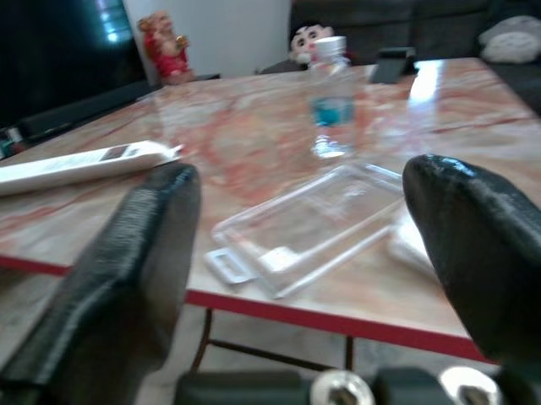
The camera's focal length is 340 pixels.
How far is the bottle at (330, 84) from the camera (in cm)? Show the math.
Real span ≈ 13.4 cm
Edge pixels: (329, 37), (334, 156)
Span in the image = √((334 − 329)² + (156 − 37)²) = 119 px
Depth = focal length × real span ÷ span in the image = 340 × 13.4 ÷ 119 = 38.3 cm
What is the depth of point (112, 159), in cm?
44.0
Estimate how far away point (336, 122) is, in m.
0.396
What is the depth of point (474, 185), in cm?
7.0
